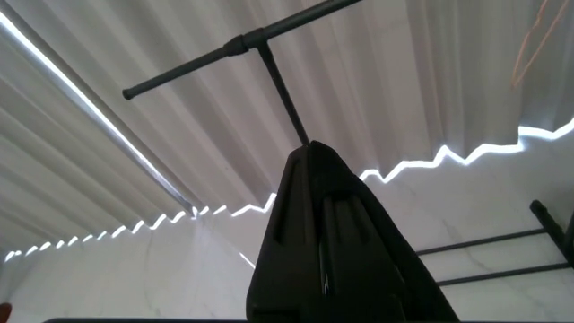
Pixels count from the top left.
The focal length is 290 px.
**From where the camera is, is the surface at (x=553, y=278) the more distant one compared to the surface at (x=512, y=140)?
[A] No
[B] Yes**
A

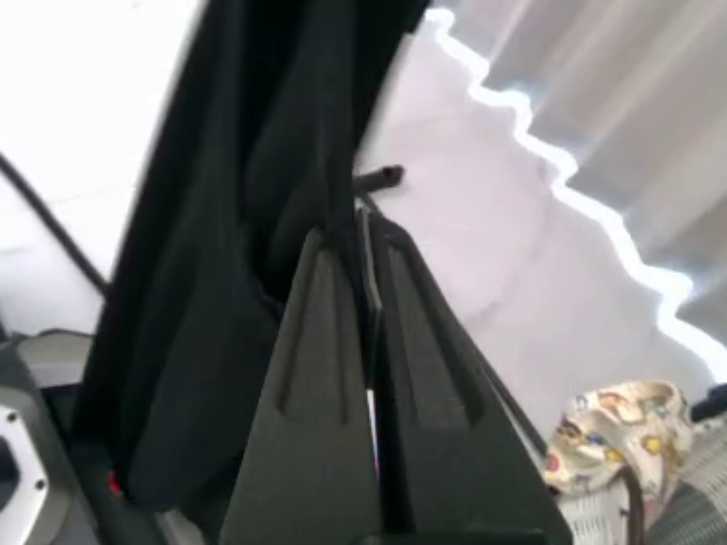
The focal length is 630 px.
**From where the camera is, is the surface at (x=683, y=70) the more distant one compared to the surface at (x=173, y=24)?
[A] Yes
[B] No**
B

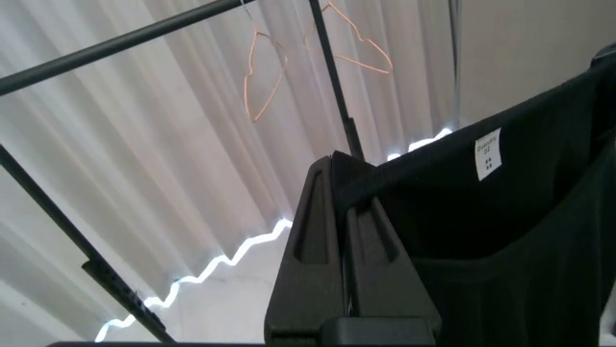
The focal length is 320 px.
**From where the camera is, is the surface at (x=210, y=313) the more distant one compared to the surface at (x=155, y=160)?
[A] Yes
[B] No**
A

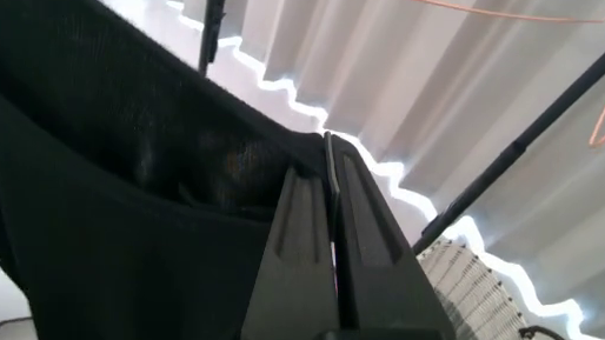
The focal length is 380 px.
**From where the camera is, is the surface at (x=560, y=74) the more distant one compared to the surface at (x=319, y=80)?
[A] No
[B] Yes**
A

